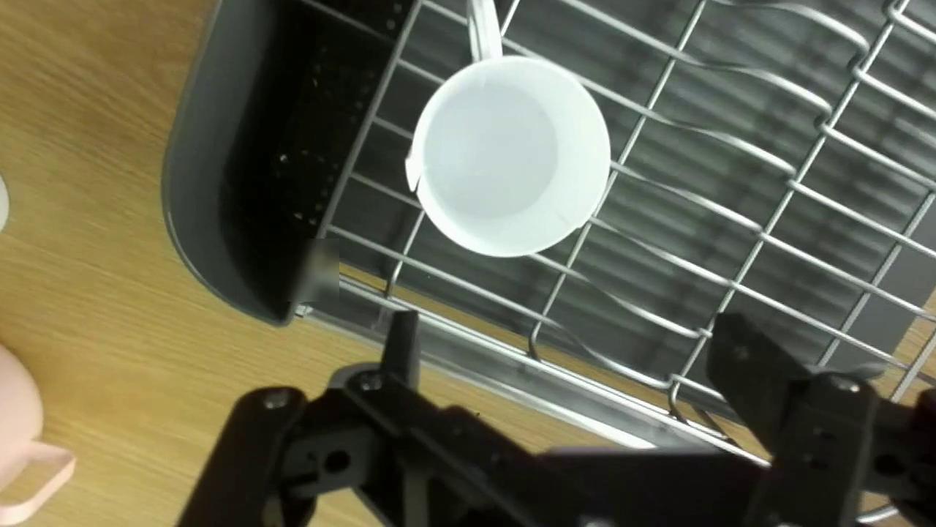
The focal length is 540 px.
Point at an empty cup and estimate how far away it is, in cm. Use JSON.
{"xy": [512, 157], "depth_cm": 26.3}
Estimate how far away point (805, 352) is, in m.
0.330
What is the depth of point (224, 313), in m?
0.341
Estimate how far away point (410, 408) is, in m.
0.104
